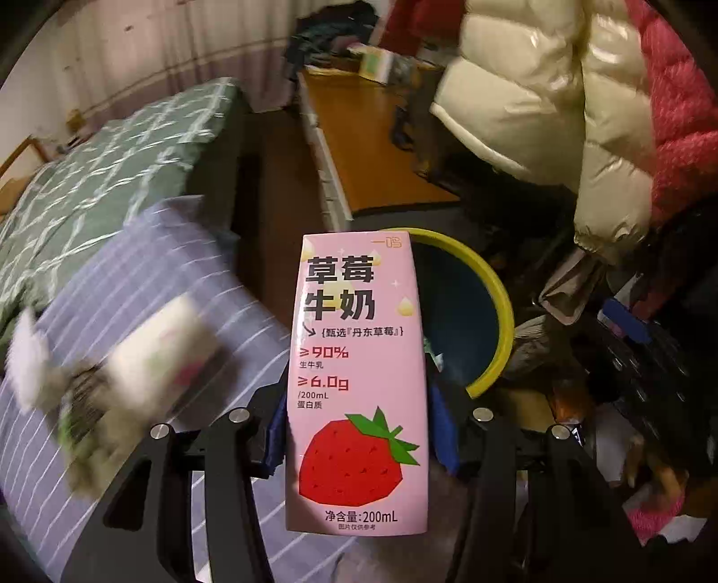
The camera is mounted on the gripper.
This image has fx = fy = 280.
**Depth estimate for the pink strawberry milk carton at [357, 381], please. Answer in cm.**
around 9.1 cm

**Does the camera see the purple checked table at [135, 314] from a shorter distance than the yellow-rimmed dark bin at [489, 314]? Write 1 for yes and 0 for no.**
1

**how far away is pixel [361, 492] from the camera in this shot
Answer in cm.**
around 7.3 cm

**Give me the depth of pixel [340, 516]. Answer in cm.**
around 6.9 cm

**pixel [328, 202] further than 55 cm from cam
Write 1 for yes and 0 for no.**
1

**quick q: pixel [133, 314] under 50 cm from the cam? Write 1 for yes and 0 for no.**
1

